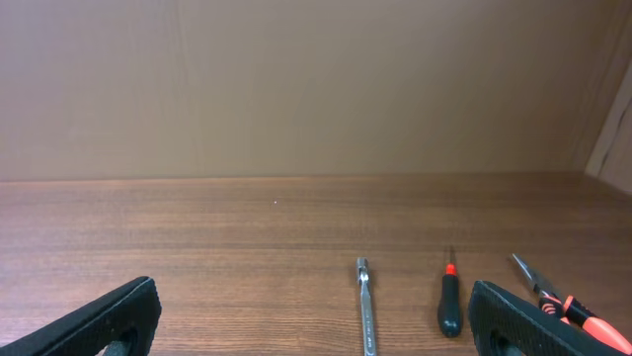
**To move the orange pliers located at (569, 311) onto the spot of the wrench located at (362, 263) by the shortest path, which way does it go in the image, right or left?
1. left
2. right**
1.

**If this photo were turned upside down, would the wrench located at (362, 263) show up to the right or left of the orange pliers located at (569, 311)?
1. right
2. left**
1.

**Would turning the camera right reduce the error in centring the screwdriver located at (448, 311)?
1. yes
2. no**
1.

